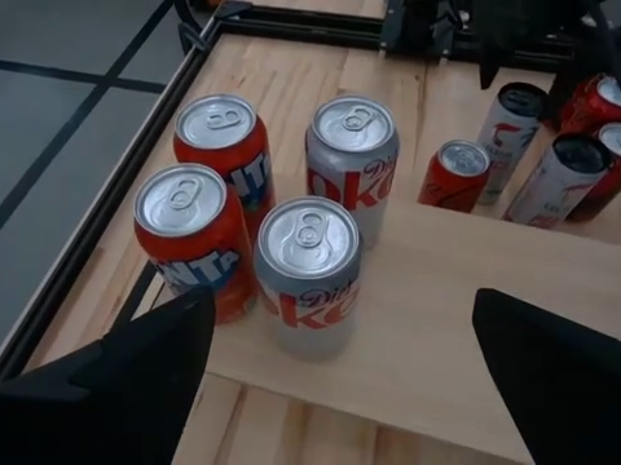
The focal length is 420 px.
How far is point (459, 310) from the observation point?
331 millimetres

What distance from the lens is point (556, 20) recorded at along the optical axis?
0.360 metres

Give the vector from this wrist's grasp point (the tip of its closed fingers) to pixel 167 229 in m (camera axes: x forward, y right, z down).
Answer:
(0.122, -0.089, -0.022)

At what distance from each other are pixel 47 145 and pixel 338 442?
1.891 meters

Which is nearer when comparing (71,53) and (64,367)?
(64,367)

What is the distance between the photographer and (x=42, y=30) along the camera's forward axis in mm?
2253

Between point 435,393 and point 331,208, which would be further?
point 435,393

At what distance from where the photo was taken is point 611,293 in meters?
0.337

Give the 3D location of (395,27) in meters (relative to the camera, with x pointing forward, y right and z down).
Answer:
(0.744, 0.151, -0.365)

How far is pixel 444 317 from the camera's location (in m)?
0.327

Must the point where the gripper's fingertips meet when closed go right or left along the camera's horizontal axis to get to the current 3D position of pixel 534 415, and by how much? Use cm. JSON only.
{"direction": "right", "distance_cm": 3.5}

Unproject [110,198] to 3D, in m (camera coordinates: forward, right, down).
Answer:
(0.563, -0.270, -0.046)

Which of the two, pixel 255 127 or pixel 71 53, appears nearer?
pixel 255 127

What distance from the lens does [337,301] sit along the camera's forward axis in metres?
0.224

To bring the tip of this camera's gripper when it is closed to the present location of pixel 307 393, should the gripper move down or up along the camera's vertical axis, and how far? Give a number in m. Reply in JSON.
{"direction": "down", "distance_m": 0.094}

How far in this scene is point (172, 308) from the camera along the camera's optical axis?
8.9 centimetres

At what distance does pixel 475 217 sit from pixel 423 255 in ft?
0.217

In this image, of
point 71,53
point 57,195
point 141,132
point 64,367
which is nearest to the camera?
point 64,367

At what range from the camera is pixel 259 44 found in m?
0.776

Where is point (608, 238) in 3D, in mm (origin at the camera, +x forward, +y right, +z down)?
(532, 383, 7)

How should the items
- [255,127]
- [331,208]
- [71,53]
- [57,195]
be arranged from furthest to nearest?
[71,53] → [57,195] → [255,127] → [331,208]

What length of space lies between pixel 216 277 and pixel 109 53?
231.3 cm

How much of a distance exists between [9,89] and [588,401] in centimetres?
252.9

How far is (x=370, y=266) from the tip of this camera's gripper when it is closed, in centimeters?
24.8

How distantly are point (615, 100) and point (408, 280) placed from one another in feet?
1.246

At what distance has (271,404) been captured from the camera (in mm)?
428

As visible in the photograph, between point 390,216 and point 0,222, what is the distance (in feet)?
5.617
